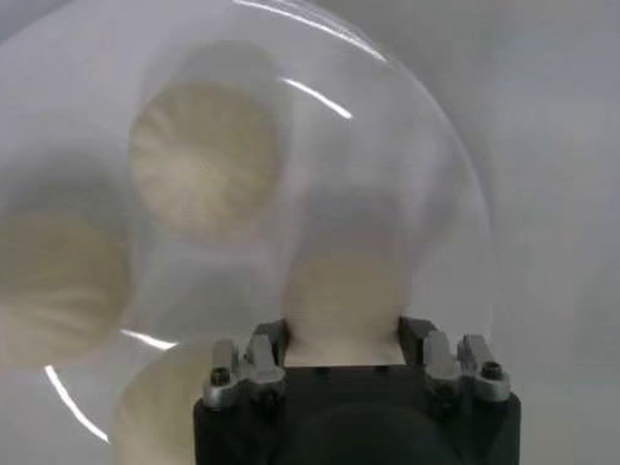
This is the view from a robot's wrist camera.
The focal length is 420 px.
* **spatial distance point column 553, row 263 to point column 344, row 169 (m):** 0.15
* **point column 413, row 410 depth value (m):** 0.14
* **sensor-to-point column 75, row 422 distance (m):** 0.24
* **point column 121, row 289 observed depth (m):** 0.24
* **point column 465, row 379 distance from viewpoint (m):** 0.16
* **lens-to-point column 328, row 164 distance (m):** 0.25
